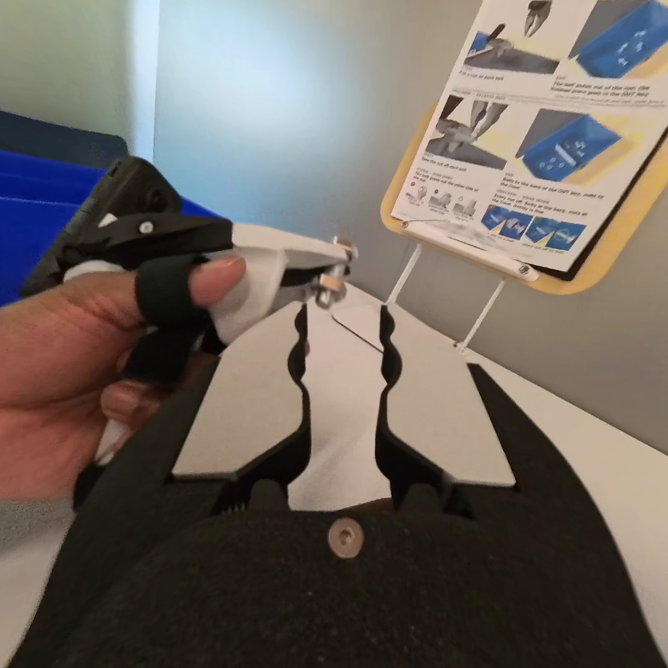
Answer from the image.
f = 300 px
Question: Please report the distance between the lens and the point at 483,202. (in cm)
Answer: 42.0 cm

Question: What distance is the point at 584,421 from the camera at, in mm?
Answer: 408 mm

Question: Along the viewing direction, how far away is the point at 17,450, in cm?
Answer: 12.4 cm

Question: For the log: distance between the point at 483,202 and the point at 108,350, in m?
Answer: 0.465 m

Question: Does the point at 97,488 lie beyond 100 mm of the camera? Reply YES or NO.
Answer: NO

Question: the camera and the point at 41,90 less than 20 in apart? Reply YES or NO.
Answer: NO

